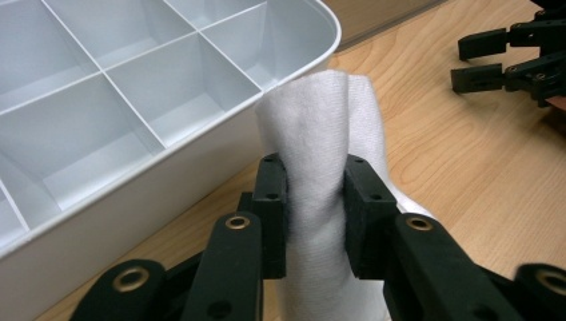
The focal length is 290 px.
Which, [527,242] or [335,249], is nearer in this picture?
[335,249]

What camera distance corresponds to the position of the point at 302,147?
0.095 metres

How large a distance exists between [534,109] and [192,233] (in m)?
0.430

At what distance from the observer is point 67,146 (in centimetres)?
23.9

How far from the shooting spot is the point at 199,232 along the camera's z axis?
234 mm

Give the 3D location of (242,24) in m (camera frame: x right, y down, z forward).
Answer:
(-0.040, -0.133, 0.282)

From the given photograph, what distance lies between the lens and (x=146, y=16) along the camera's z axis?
1.030 feet

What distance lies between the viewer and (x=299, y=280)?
101mm

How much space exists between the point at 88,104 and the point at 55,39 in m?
0.102

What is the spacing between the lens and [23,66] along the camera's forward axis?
26.9 cm

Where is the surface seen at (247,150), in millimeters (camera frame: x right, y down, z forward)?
(-29, -9, 240)

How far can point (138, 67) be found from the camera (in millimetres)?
236

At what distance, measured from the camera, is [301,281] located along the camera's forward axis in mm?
100

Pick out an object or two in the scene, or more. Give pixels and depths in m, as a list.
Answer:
- rolled white sock (321,134): 0.093 m

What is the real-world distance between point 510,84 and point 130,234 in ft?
1.346

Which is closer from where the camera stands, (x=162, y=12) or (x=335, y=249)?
(x=335, y=249)

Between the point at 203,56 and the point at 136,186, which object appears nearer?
the point at 136,186

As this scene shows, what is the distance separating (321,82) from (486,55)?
400mm
